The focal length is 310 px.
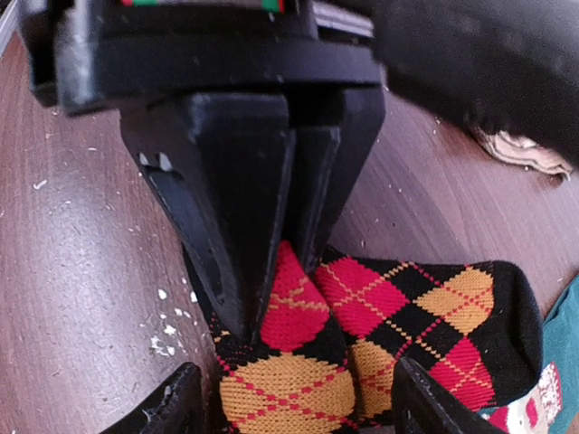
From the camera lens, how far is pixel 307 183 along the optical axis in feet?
0.245

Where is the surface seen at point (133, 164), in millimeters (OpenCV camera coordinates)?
(-78, -25, 135)

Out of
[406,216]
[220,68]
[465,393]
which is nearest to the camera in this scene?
[220,68]

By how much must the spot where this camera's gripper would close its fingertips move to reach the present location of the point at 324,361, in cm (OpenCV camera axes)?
(0.8, -1.1, -0.8)

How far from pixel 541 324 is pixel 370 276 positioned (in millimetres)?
93

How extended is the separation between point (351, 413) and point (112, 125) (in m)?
0.170

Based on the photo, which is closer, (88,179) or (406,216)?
(88,179)

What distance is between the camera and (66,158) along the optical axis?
126 millimetres

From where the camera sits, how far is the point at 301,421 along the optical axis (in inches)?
2.97

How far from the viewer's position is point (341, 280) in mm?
122

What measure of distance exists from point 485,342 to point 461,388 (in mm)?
27

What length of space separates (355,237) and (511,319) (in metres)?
0.093

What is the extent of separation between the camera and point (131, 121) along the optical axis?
0.070 meters

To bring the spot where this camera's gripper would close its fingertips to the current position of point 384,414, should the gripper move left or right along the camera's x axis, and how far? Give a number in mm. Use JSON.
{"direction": "right", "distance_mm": 33}

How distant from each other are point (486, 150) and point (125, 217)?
0.851ft

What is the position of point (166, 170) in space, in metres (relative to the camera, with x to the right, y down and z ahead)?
(-0.039, -0.014, 0.088)

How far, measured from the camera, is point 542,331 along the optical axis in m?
0.107

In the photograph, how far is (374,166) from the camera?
17.3cm

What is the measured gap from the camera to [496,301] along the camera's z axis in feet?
0.418

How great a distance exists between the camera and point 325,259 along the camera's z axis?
124 mm

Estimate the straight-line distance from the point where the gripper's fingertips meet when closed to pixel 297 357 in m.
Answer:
0.015

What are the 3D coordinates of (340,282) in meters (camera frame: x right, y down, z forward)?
(0.019, 0.027, 0.121)

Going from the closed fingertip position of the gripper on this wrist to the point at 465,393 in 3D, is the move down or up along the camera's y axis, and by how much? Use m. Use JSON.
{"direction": "down", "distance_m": 0.027}

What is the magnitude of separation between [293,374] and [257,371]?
11 millimetres

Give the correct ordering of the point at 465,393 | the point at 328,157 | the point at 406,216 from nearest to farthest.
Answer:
1. the point at 328,157
2. the point at 465,393
3. the point at 406,216

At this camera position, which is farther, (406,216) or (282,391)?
(406,216)
